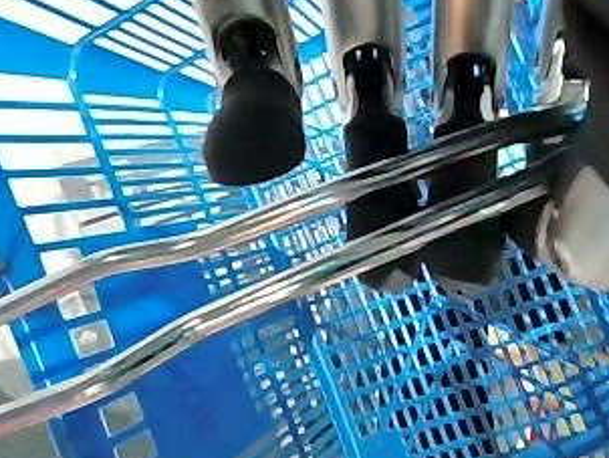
What is the depth value of the surface at x=287, y=45 (cm)? Round it. Just the number.
13
What is the depth value of the surface at x=607, y=374 (cm)? Round it. Just the number.
40
What is the depth value of the surface at x=267, y=128 (cm)? Round it. Just the number.
12
What is the depth value of the surface at x=523, y=241 (cm)? Round it. Just the number.
11
What is the depth value of the surface at x=353, y=71 (cm)? Round it. Just the number.
14
What is the depth value of the surface at x=394, y=166 (cm)? Round it. Just the number.
12
